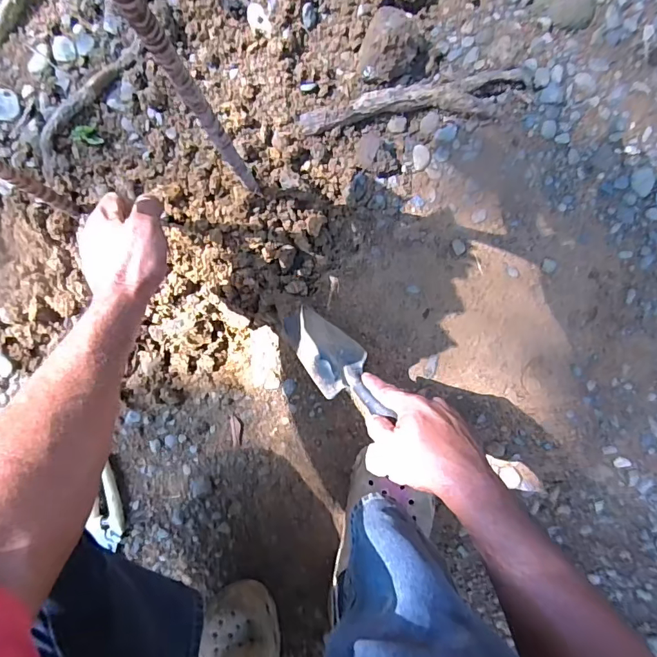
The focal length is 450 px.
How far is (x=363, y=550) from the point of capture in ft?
1.42

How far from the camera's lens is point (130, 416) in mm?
580

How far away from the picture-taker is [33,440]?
0.29m

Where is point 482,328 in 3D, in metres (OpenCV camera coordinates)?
(0.195, 0.000, 0.568)

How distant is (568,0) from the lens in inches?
20.61

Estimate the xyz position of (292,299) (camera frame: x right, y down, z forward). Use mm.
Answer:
(-44, -35, 540)

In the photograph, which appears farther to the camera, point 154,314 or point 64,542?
point 154,314

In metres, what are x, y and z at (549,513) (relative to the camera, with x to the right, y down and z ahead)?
(0.281, 0.235, 0.570)

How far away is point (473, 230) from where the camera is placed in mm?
563

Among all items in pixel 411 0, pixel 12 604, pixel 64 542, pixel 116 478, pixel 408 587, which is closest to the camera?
pixel 12 604

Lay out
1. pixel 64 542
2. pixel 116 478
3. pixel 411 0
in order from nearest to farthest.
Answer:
pixel 64 542
pixel 411 0
pixel 116 478

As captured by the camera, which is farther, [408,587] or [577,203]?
[577,203]

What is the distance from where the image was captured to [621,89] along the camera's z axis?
21.03 inches

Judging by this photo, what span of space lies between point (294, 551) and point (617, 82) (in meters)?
0.70

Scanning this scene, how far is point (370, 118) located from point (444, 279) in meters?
0.22

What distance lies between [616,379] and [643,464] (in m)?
0.11

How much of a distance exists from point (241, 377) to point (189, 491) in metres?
0.16

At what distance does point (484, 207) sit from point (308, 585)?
532 millimetres

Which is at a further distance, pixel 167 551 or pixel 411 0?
pixel 167 551

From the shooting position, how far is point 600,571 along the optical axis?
56.8cm

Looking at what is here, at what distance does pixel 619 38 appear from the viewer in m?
0.53

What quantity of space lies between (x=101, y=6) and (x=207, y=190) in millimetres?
259

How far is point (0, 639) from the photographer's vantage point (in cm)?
21.6
